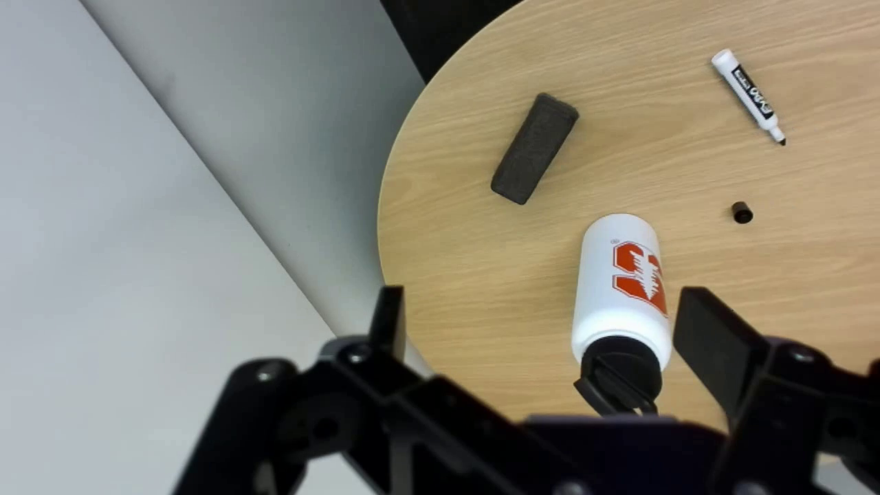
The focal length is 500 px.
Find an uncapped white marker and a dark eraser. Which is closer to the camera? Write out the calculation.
Uncapped white marker: at (749, 95), depth: about 49.8 cm
Dark eraser: at (535, 148), depth: about 57.3 cm
Compare the depths: 49.8 < 57.3
Answer: uncapped white marker
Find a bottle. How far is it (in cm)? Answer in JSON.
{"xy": [612, 281], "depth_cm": 49.7}
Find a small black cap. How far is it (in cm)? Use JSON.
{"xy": [741, 213], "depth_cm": 55.5}
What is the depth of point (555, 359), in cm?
75.8
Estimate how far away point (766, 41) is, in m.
0.48
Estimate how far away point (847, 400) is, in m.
0.11
